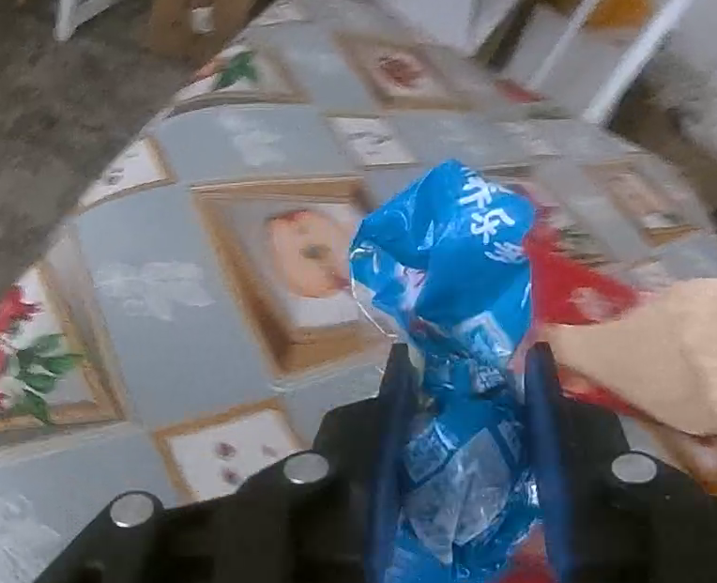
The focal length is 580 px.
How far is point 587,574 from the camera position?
0.210 feet

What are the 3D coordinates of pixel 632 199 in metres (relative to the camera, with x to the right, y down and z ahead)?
(0.297, -0.098, 0.574)

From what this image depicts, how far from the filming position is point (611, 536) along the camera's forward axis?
66 millimetres

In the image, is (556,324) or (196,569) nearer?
(196,569)

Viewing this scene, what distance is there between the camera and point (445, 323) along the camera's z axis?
0.107 meters

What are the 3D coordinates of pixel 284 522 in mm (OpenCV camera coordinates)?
(-11, 30, 72)

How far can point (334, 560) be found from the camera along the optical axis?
69 millimetres

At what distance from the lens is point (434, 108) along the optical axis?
525 mm

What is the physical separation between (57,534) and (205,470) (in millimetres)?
73

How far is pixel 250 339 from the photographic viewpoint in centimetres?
28.8

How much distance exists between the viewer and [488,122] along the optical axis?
553 millimetres

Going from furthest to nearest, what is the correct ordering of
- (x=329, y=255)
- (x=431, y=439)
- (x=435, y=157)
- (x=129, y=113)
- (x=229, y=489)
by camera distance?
(x=129, y=113) > (x=435, y=157) > (x=329, y=255) > (x=229, y=489) > (x=431, y=439)

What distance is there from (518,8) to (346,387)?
155.5 centimetres

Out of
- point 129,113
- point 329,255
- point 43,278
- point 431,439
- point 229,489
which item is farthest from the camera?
point 129,113

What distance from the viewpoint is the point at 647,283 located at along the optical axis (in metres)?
0.473

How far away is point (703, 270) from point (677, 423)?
265 millimetres

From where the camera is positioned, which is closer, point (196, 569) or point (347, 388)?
point (196, 569)

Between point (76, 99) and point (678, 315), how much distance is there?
109.7 centimetres

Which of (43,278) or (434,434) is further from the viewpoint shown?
(43,278)

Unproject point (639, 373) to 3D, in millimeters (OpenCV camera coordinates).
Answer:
(185, 59, 352)

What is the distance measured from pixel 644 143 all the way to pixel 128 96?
1.407m

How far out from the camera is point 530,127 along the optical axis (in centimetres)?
59.1

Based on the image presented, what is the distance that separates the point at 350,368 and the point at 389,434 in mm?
210
